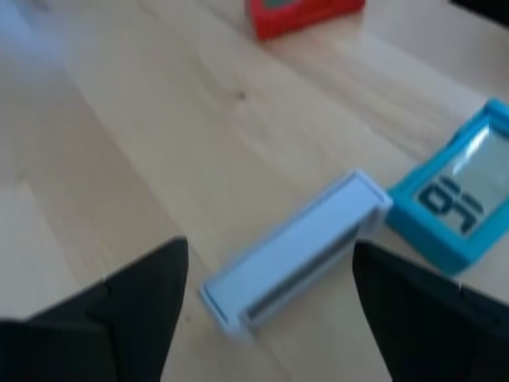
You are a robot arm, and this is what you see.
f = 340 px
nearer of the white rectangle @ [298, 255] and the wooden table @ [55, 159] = white rectangle
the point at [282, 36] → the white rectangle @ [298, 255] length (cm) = 14
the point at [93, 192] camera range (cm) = 16
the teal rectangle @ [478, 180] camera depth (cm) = 12
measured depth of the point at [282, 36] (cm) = 19
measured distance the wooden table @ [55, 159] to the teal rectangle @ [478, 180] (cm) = 19
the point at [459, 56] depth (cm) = 17
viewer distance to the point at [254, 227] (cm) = 14
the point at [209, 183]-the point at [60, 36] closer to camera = point at [209, 183]
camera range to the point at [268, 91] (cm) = 17
